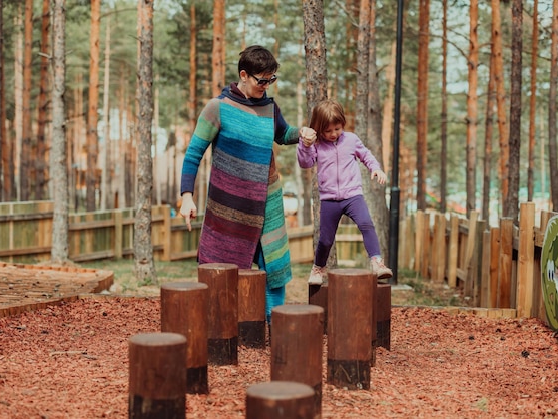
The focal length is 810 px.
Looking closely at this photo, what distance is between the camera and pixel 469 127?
22.2 metres

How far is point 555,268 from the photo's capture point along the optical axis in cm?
696

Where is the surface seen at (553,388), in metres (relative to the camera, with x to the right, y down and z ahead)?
(1.77, 1.15, 5.23)

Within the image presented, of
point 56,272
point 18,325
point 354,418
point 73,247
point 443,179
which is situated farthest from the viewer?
point 443,179

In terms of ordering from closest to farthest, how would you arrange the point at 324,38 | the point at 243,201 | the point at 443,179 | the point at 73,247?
the point at 243,201 → the point at 324,38 → the point at 73,247 → the point at 443,179

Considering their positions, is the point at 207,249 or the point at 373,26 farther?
the point at 373,26

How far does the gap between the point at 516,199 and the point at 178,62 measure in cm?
2389

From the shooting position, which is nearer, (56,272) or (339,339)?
(339,339)

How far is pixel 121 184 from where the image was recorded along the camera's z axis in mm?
42529

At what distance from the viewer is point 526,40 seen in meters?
36.6

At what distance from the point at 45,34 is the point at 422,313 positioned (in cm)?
2129

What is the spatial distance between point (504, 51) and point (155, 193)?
89.5 feet

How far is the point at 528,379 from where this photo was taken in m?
5.54

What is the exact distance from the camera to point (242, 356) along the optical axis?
18.0 feet

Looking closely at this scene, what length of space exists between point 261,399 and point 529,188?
31.2 m

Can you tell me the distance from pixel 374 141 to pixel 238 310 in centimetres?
1235

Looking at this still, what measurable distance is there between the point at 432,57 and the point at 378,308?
4129cm

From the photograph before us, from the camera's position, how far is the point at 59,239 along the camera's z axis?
1524 centimetres

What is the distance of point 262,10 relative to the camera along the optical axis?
41588 millimetres

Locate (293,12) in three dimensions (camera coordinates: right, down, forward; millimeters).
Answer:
(597, -8384, 34506)

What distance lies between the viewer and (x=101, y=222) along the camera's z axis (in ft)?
62.7

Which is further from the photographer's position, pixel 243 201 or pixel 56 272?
pixel 56 272

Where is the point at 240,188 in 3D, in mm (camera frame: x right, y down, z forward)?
(-259, -140, 5506)
